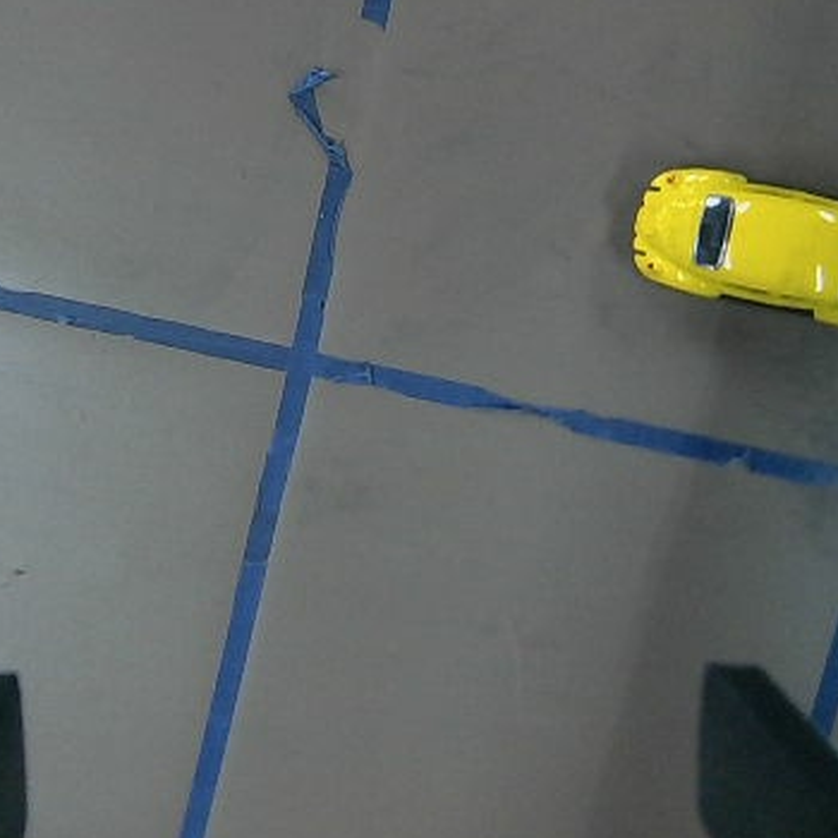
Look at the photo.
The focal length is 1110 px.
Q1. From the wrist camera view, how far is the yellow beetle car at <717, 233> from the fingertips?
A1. Looks like 0.293 m.

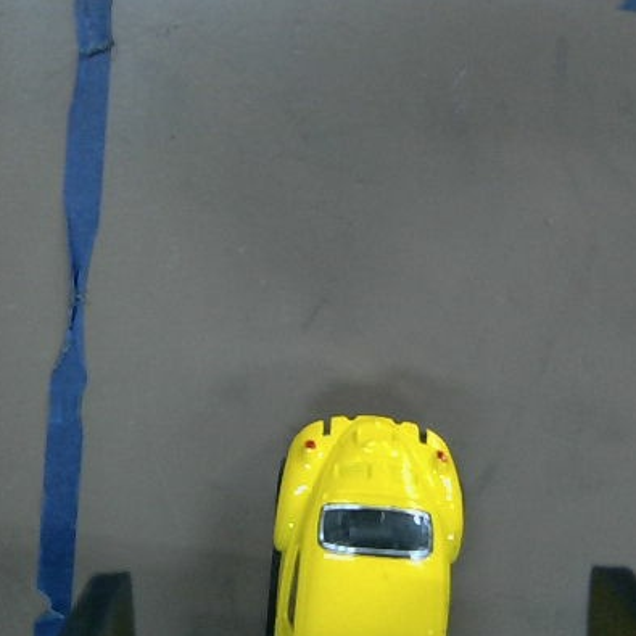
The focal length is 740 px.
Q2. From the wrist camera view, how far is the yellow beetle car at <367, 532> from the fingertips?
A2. Looks like 0.014 m.

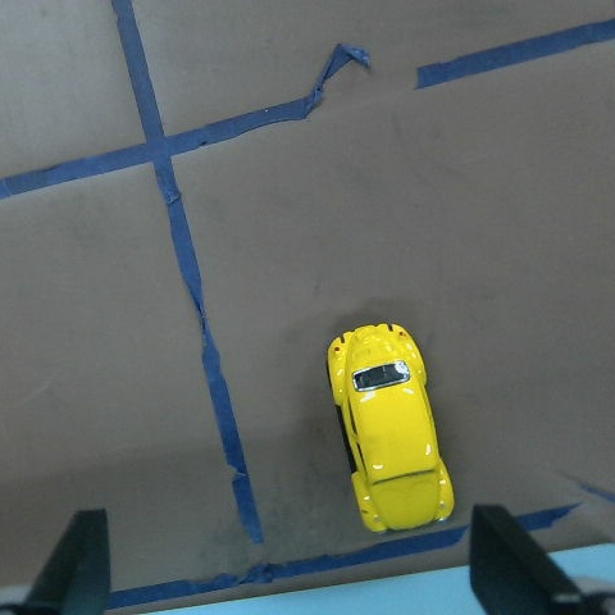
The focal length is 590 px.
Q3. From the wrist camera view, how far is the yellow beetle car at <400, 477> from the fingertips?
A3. Looks like 0.142 m.

